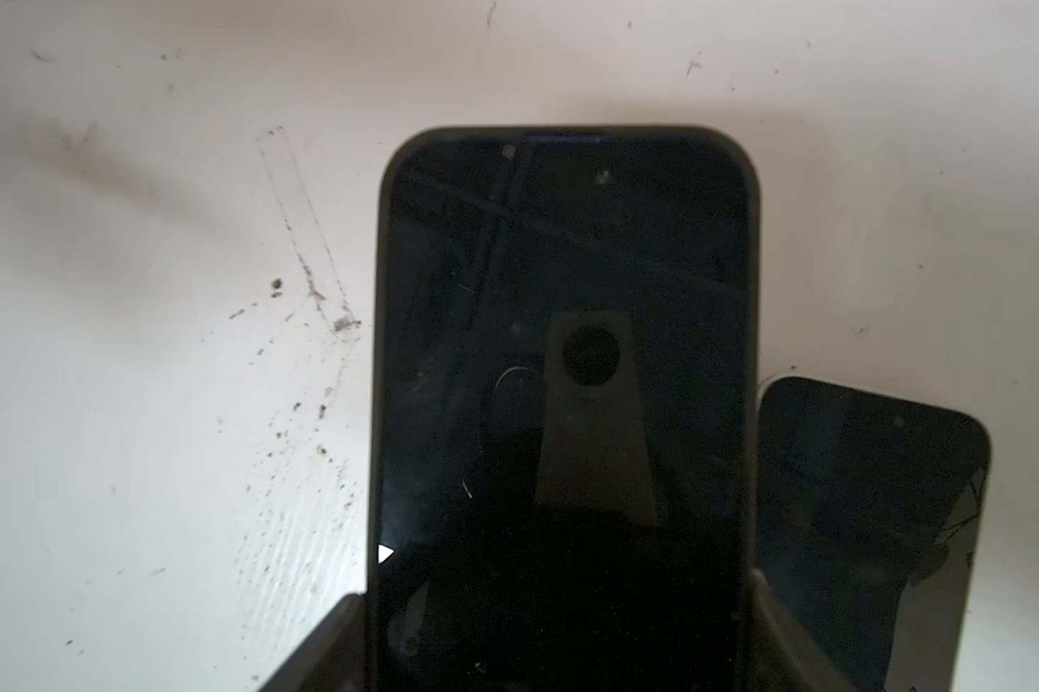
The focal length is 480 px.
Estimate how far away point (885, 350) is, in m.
0.162
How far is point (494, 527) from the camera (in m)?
0.093
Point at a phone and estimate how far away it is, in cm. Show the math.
Pixel: (564, 413)
Endpoints: (373, 451), (753, 459)
Size in pixels = √((753 − 373)² + (459 − 451)²) = 380 px
Physical size ≈ 7.4 cm
Distance = focal length × physical size / size in pixels = 480 × 7.4 / 380 = 9.3 cm
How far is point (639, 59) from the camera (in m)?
0.180
